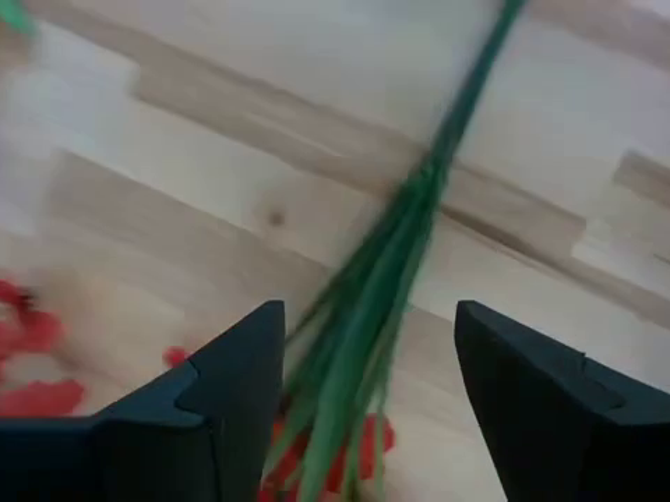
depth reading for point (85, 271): 7.8 inches.
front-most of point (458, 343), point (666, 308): Point (458, 343).
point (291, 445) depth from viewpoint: 7.6 inches.
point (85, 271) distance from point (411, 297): 5.5 inches.
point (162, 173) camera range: 7.3 inches.
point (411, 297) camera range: 7.3 inches.
